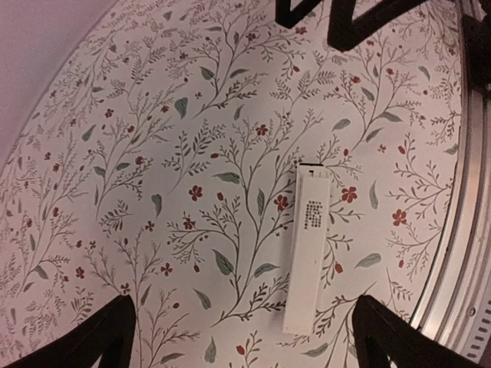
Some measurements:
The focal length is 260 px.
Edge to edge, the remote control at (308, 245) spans 3 centimeters.
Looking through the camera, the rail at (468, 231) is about 22 centimeters away.
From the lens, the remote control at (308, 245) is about 23 centimeters away.
